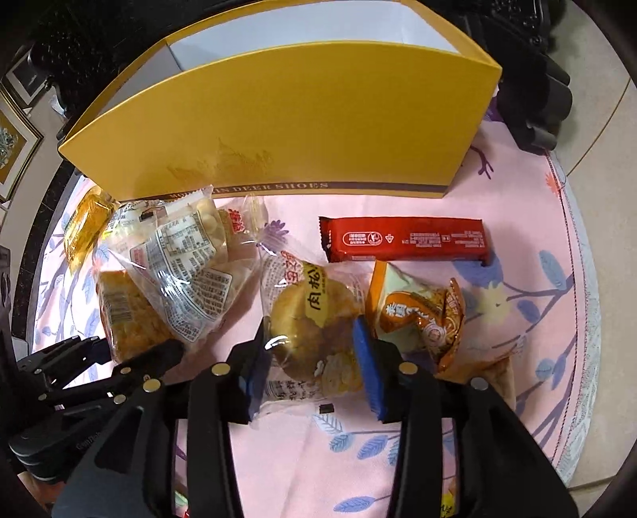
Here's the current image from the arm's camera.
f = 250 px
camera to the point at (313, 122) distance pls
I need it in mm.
116 millimetres.
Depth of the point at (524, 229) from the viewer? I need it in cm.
15.3 centimetres.
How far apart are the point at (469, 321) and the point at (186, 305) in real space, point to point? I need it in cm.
17.7 centimetres.
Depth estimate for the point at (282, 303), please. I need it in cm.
11.3 centimetres.
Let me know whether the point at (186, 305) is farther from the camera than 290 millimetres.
No.
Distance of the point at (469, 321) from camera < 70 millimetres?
No.
